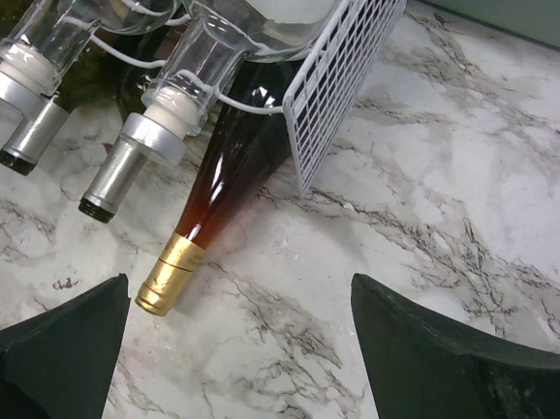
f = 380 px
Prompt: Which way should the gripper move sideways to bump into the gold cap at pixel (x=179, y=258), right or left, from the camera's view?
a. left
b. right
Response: a

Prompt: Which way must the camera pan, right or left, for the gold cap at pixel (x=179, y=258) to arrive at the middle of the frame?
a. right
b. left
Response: b

